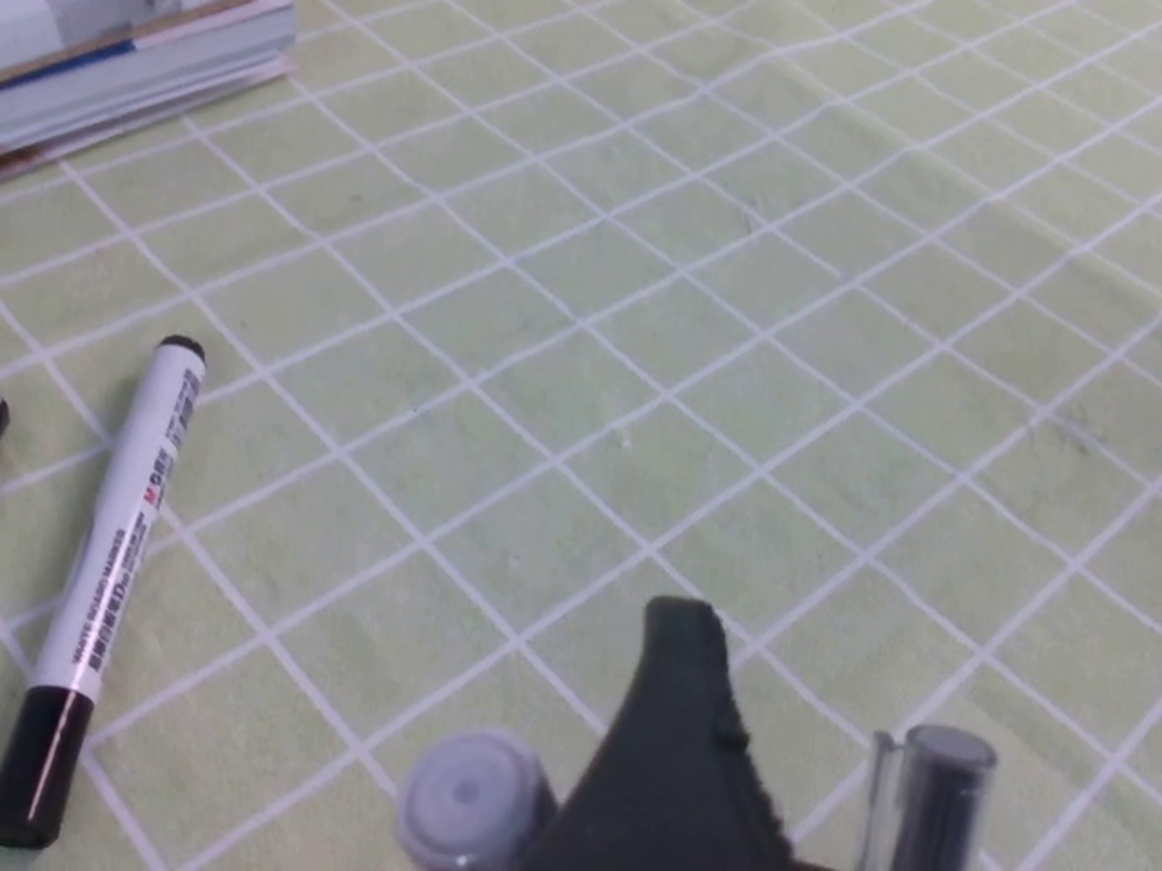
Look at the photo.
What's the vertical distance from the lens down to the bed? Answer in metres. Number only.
0.241
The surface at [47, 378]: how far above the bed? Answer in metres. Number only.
0.000
